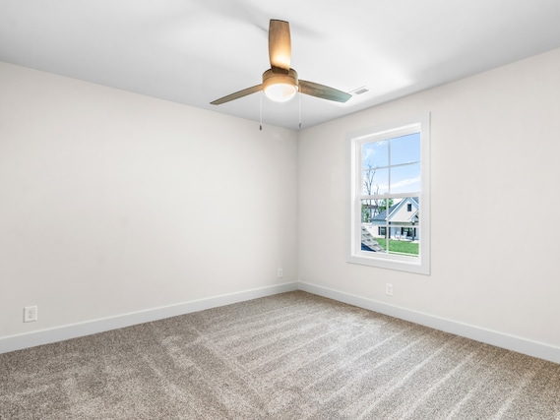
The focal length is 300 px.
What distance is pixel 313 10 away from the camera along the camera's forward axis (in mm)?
1919

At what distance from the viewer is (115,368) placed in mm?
2253

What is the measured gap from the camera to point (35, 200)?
8.56 feet

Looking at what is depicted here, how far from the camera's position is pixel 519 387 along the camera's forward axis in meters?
2.12

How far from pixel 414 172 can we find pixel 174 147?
274 cm

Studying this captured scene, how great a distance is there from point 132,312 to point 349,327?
2.26m

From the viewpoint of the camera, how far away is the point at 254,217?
4.20 metres

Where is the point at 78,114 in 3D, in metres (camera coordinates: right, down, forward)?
(-1.92, -0.91, 2.82)

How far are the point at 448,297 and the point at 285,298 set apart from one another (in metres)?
1.94

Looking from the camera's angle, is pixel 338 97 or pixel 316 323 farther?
pixel 316 323

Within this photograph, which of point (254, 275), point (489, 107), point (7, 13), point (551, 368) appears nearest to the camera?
point (7, 13)

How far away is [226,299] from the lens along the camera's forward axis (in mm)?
3854

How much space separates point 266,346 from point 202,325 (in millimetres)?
845

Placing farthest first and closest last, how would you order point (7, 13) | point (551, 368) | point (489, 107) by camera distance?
point (489, 107), point (551, 368), point (7, 13)

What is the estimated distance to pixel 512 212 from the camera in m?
2.68

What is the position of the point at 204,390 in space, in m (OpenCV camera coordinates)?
(-0.50, 1.20, 1.99)

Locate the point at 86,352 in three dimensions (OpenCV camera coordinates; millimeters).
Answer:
(-1627, 1197, 2484)

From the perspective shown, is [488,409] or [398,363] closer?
[488,409]

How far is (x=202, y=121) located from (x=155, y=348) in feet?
8.31

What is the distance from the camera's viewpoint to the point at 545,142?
2.53 meters

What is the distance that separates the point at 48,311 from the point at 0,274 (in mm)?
495

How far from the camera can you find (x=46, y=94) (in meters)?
2.66

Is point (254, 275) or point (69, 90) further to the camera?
point (254, 275)
